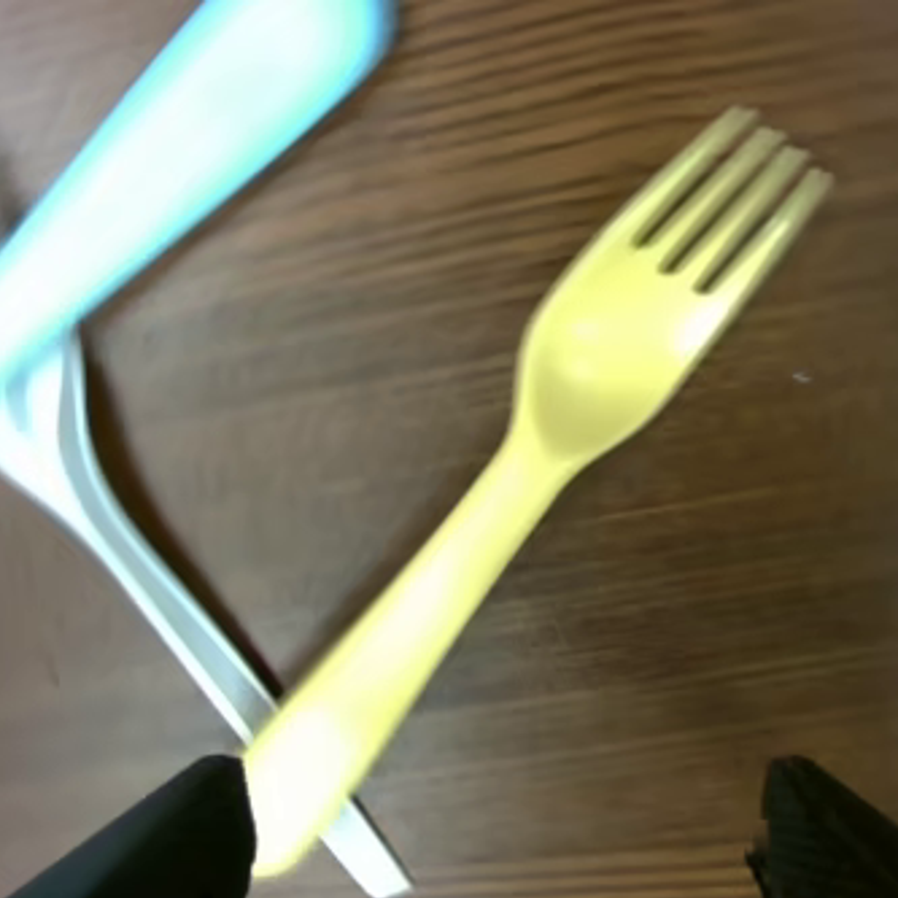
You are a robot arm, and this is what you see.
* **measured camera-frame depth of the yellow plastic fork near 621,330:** 13.6cm
